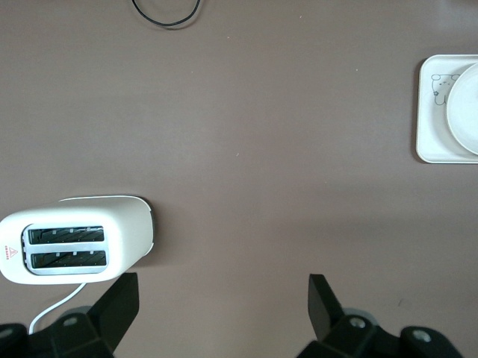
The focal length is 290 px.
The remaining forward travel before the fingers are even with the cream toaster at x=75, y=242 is 32.9 cm.
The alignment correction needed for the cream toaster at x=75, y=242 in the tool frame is 27.8 cm to the left and 7.2 cm down.
